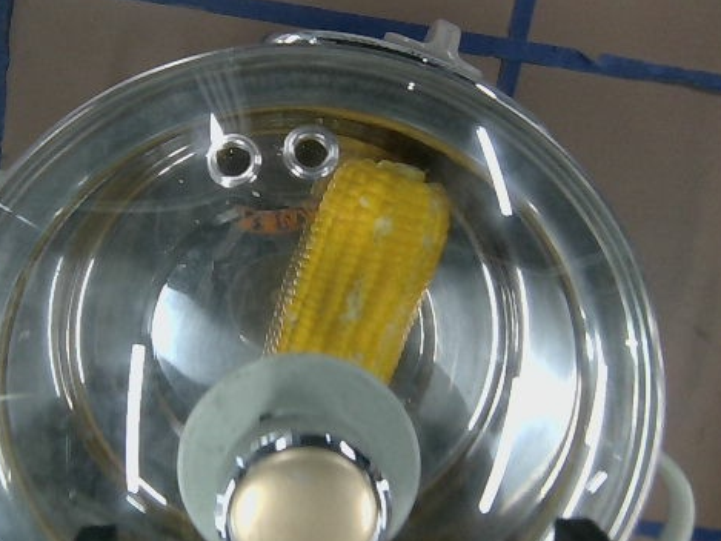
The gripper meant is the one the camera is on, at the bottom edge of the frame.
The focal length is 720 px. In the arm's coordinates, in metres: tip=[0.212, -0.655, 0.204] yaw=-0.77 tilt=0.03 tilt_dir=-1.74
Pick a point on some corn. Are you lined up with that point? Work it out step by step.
Corn: at (372, 245)
Going straight down, the gripper lands at: (325, 505)
Gap right in the image ≈ 0.026 m
Gap up in the image ≈ 0.055 m
Image right, in the arm's axes = (cos(yaw), sin(yaw)) = (cos(-0.77), sin(-0.77)) = (0.718, -0.696)
Image up, in the arm's axes = (-sin(yaw), cos(yaw)) = (0.696, 0.718)
Move = gap right × image right + gap up × image up = 0.026 × (0.718, -0.696) + 0.055 × (0.696, 0.718) = (0.057, 0.021) m
New position = tip + move = (0.212, -0.655) + (0.057, 0.021) = (0.269, -0.634) m
Length of the move = √(0.057² + 0.021²) = 0.061 m
Lined up (within 0.02 m)? 0.061 ≥ 0.02, so no
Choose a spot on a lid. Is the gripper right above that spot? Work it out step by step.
Lid: at (132, 265)
Going straight down, the gripper lands at: (325, 505)
Gap right in the image ≈ -0.071 m
Gap up in the image ≈ 0.045 m
Image right, in the arm's axes = (cos(yaw), sin(yaw)) = (cos(-0.77), sin(-0.77)) = (0.718, -0.696)
Image up, in the arm's axes = (-sin(yaw), cos(yaw)) = (0.696, 0.718)
Move = gap right × image right + gap up × image up = -0.071 × (0.718, -0.696) + 0.045 × (0.696, 0.718) = (-0.020, 0.082) m
New position = tip + move = (0.212, -0.655) + (-0.020, 0.082) = (0.192, -0.573) m
Length of the move = √((-0.020)² + 0.082²) = 0.084 m
Lined up (within 0.02 m)? 0.084 ≥ 0.02, so no
